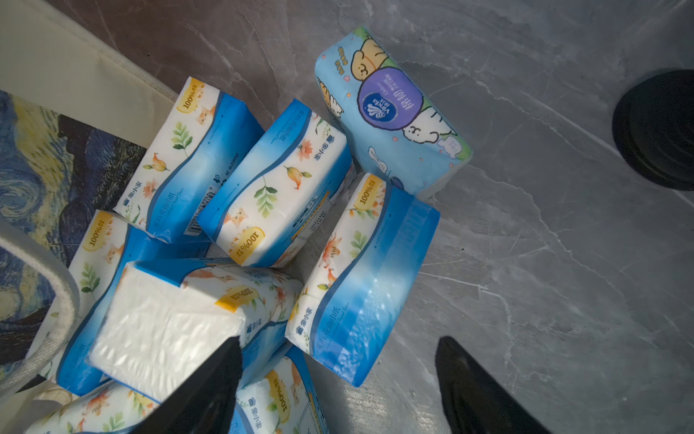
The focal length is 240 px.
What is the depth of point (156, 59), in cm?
35.4
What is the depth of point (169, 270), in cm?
16.5
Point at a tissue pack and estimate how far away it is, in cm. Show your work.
Position in the image: (208, 134)
Opposite edges: (153, 236), (232, 97)
Size in pixels = √((232 − 153)² + (236 − 97)²) = 160 px
Physical size ≈ 13.1 cm
Depth = focal length × physical size ÷ size in pixels = 240 × 13.1 ÷ 160 = 19.6 cm
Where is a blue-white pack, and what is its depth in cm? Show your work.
Position in the image: (355, 293)
Opposite edges: (320, 257), (404, 301)
Size in pixels = √((404 − 320)² + (301 − 257)²) = 95 px
Physical size ≈ 6.8 cm
Depth = focal length × physical size ÷ size in pixels = 240 × 6.8 ÷ 95 = 17.2 cm
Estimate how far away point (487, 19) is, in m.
0.295
